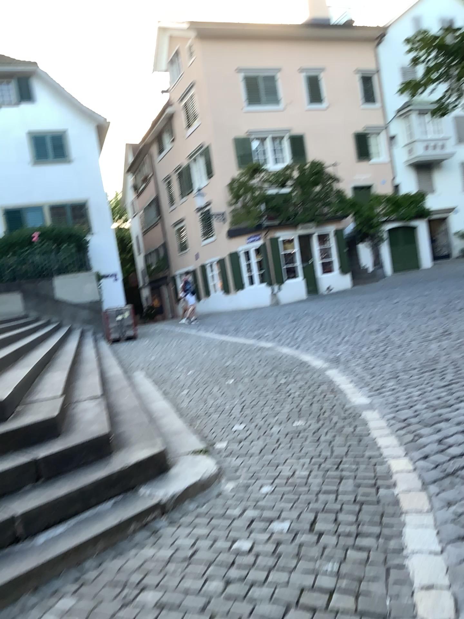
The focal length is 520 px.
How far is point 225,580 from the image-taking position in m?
2.21

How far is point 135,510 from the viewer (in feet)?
9.28

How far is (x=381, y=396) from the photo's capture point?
15.5 ft

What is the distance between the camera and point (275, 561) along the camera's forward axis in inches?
90.7

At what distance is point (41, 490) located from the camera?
9.48 feet

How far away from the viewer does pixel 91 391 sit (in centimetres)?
483

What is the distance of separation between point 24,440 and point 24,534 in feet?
2.73

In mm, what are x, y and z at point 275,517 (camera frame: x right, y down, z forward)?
(235, 1131, 2725)

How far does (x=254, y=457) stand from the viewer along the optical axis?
367cm

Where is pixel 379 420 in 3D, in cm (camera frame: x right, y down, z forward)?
(118, 94, 410)

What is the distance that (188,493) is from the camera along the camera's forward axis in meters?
3.11

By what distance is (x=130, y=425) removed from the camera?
419cm

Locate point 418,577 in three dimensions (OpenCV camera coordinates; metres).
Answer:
(0.75, 1.11, 2.08)

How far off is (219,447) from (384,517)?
1.60m

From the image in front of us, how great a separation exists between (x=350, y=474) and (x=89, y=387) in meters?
2.77

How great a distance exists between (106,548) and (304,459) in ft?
4.75
